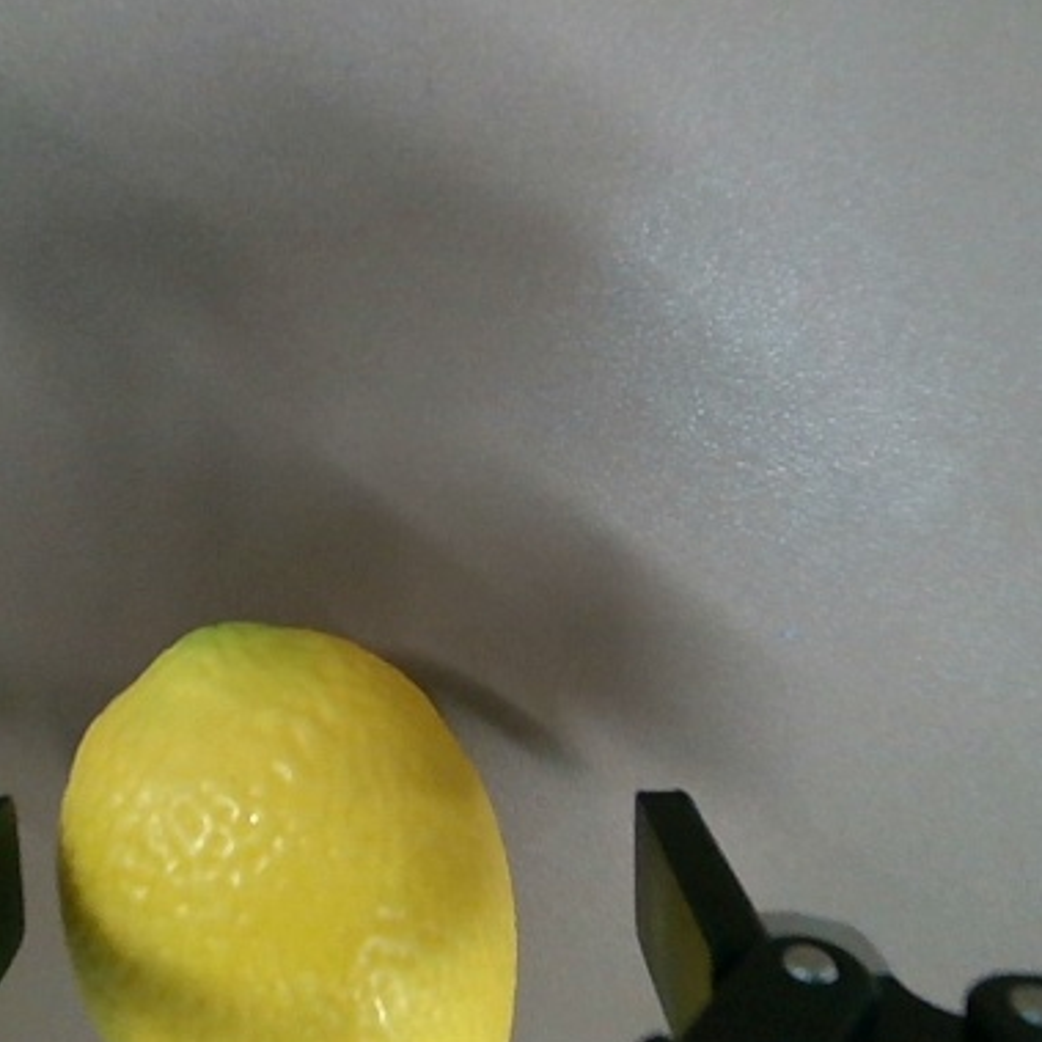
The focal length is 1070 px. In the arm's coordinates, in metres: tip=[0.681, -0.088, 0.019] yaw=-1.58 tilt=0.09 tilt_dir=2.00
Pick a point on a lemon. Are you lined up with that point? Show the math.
Lemon: at (287, 870)
Spot straight below the gripper: (329, 809)
Error right in the picture ≈ 0.000 m
Error up in the picture ≈ 0.013 m, ignoring height (the point only appears below the landing spot because of the viewpoint)
Picture right, in the arm's axes = (cos(yaw), sin(yaw)) = (cos(-1.58), sin(-1.58)) = (-0.009, -1.000)
Picture up, in the arm's axes = (-sin(yaw), cos(yaw)) = (1.000, -0.009)
Move = error right * picture right + error up * picture up = 0.000 * (-0.009, -1.000) + 0.013 * (1.000, -0.009) = (0.013, 0.000) m
Goal = tip + move = (0.681, -0.088) + (0.013, 0.000) = (0.694, -0.088) m
Length of the move = sqrt(0.013^2 + 0.000^2) = 0.013 m
Lined up (within 0.02 m)? 0.013 < 0.02, so yes
